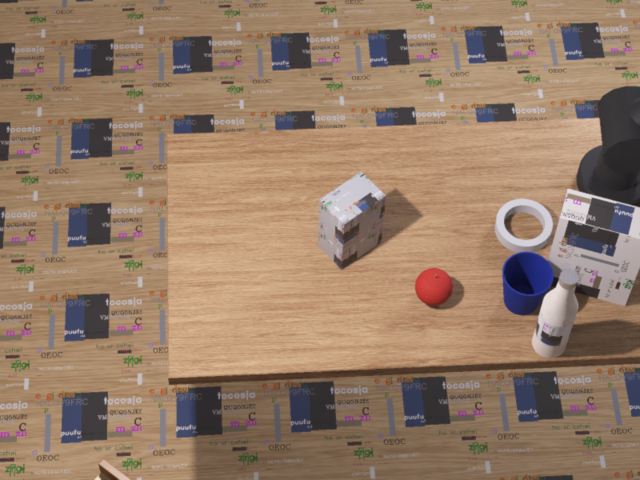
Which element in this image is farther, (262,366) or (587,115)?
(587,115)

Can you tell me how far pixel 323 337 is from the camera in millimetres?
2692

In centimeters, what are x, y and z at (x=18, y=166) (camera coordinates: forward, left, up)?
(369.1, 72.9, 17.7)

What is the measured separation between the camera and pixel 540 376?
3.414m

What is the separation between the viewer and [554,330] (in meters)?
2.594

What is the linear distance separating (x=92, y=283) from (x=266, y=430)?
1.808ft

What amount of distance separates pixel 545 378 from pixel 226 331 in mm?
992

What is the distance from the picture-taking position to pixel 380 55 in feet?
12.764

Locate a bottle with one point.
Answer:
(557, 317)

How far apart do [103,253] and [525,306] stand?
1.243 m

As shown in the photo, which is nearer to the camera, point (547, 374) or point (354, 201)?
point (354, 201)

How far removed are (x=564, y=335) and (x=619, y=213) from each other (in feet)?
0.754

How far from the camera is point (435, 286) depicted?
8.798 ft

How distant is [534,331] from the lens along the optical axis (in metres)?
2.664

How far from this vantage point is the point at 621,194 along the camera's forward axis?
282.1 cm

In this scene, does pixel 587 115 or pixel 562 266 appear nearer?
pixel 562 266

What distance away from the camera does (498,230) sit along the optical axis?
278.8 cm

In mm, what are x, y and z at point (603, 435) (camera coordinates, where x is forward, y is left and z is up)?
(3340, -621, -429)
